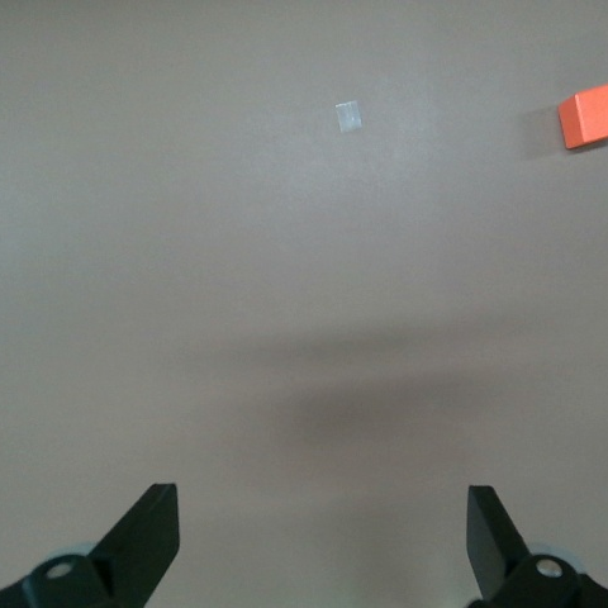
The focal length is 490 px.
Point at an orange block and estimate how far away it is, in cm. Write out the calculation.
Location: (595, 114)
Endpoints: (588, 90), (601, 138)
Size in the image = sqrt((601 - 588)^2 + (138 - 90)^2) = 50 px
True size ≈ 4.9 cm
Distance = focal length * true size / size in the image = 490 * 4.9 / 50 = 48.0 cm
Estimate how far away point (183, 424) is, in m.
0.61
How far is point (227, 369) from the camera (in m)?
0.60
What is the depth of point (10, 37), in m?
0.54
